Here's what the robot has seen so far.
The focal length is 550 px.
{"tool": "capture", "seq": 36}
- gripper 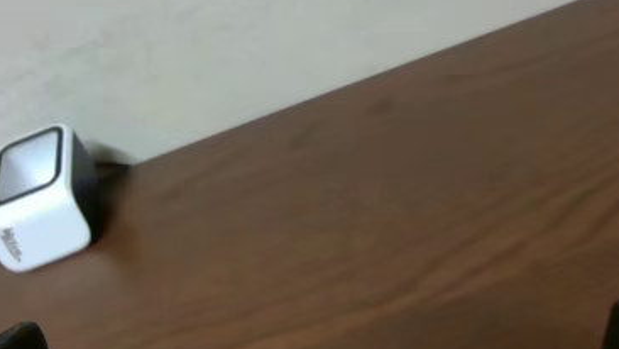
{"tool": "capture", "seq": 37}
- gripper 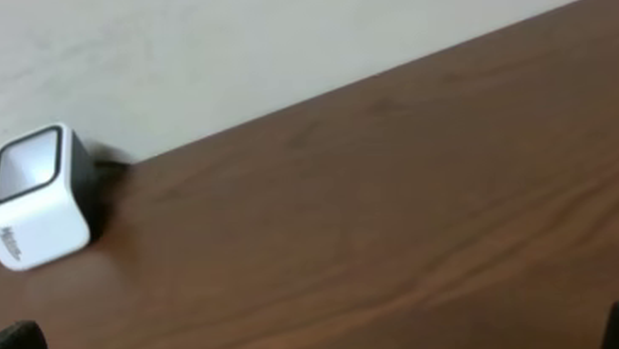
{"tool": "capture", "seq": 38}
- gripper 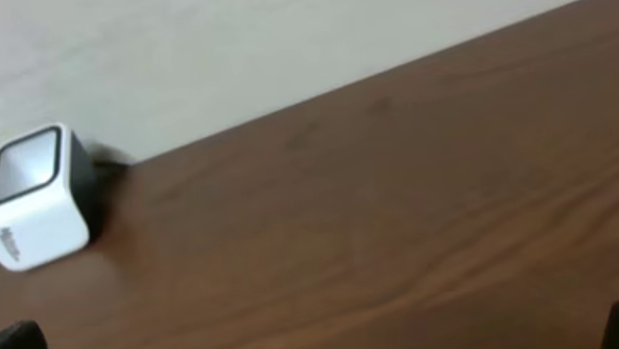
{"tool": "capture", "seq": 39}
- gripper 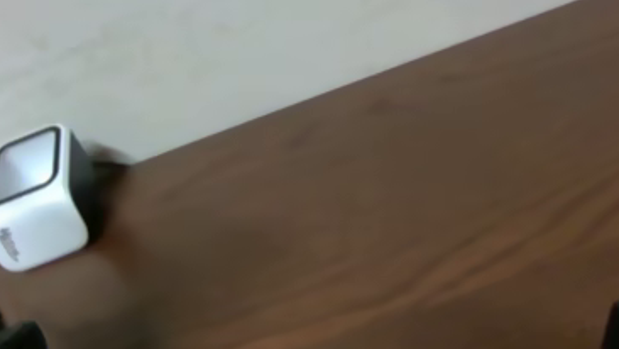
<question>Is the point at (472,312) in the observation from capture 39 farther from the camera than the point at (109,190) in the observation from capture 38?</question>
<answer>no</answer>
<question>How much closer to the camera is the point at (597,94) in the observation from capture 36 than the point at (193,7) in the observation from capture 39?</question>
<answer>126 mm</answer>
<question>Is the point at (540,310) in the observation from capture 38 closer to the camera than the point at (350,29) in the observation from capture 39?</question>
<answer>yes</answer>
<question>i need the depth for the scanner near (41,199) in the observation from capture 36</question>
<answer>482 mm</answer>
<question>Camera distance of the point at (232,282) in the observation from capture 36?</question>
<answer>392 mm</answer>
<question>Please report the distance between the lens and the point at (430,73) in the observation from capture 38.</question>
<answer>558 mm</answer>
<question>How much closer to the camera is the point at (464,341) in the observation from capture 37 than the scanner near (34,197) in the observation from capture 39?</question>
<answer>197 mm</answer>
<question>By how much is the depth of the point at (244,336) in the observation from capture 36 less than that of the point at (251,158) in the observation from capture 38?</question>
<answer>195 mm</answer>
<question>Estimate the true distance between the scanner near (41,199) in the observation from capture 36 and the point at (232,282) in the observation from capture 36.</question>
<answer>209 mm</answer>
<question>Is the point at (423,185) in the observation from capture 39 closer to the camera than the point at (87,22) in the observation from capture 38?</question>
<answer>yes</answer>
